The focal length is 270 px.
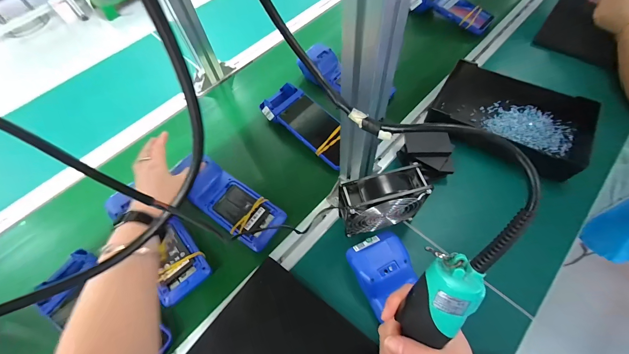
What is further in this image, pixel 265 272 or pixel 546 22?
pixel 546 22

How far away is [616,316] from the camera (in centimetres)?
104.4

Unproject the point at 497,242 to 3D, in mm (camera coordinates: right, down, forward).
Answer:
(132, 47, 193)

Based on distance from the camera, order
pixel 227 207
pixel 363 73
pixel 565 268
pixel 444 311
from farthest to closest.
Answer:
1. pixel 565 268
2. pixel 227 207
3. pixel 363 73
4. pixel 444 311

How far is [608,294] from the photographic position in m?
1.01

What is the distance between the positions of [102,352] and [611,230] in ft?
3.30

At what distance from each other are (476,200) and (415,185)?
0.16 meters

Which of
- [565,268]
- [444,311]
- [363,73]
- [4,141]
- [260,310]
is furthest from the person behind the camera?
[565,268]

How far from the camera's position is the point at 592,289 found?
104.2cm

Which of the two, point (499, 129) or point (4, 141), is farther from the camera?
point (4, 141)

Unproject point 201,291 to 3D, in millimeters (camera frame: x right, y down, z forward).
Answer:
(-184, 186, 435)

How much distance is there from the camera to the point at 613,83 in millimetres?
546

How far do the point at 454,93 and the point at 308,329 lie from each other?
1.665 ft

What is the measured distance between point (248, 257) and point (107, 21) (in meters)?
2.56

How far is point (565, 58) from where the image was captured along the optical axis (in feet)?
2.19

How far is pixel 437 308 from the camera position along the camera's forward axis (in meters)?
0.21

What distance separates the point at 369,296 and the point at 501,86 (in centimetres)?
48.1

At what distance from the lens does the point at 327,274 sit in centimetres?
42.4

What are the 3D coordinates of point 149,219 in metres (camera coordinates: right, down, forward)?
(-0.213, 0.054, 0.346)

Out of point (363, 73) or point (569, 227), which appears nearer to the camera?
point (363, 73)

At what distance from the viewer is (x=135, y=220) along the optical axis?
33.5 cm

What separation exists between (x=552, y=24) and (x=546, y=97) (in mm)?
339

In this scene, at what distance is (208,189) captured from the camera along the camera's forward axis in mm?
488
